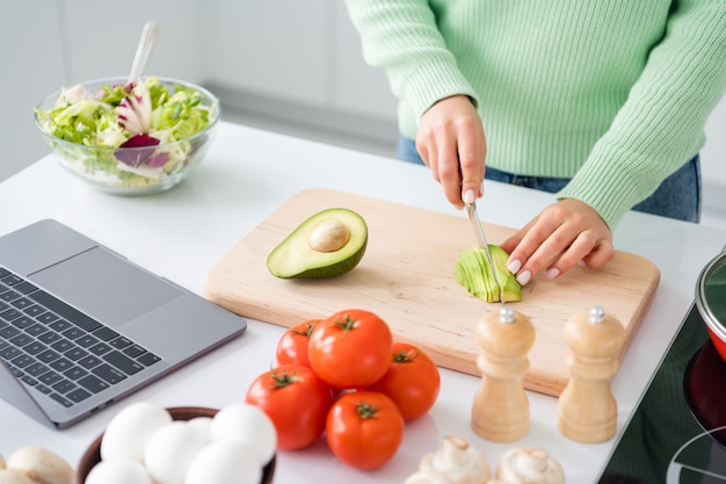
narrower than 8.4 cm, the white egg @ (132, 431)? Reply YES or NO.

YES.

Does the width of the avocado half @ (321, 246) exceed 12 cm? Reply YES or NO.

NO.

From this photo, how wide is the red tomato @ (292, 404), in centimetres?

About 7.3 cm.

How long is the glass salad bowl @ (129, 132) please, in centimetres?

About 20.5 cm.

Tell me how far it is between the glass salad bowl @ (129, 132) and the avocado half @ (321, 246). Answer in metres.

About 0.305 m.

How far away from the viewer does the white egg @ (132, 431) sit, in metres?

About 1.165 m.

